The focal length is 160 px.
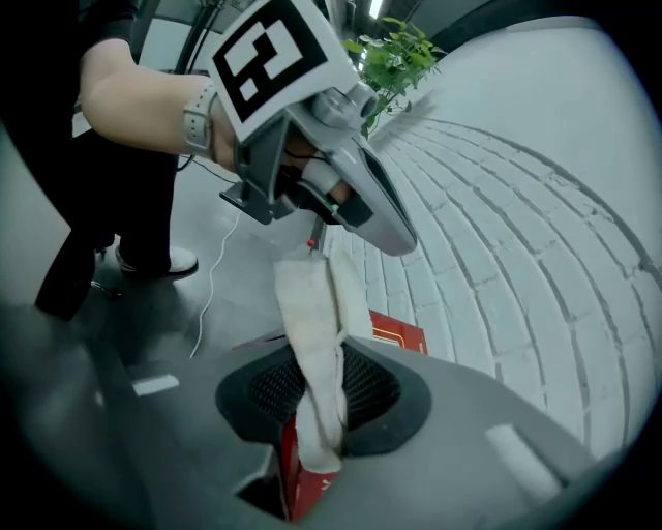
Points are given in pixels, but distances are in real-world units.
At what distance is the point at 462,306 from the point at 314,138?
0.329 metres

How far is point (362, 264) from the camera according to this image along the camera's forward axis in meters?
0.536

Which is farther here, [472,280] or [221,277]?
[221,277]

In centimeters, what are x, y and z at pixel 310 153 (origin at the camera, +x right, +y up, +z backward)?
(-1.0, 5.7, -7.5)

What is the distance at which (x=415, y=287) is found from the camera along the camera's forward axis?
1.084ft

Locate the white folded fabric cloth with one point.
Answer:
(310, 310)

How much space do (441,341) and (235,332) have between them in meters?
0.623

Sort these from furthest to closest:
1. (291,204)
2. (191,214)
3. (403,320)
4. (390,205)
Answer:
1. (191,214)
2. (403,320)
3. (291,204)
4. (390,205)

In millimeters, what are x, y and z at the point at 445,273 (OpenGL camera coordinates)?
(243, -32, -284)

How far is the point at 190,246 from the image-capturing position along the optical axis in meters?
0.529

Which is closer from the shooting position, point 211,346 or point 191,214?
point 211,346

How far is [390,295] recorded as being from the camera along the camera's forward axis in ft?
1.242

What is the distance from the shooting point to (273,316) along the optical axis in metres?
0.616

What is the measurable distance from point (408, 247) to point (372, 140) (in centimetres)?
167.6

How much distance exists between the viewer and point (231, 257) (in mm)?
633

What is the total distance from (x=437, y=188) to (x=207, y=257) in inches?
34.84

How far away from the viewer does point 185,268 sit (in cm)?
44.9

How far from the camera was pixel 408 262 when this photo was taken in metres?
0.380
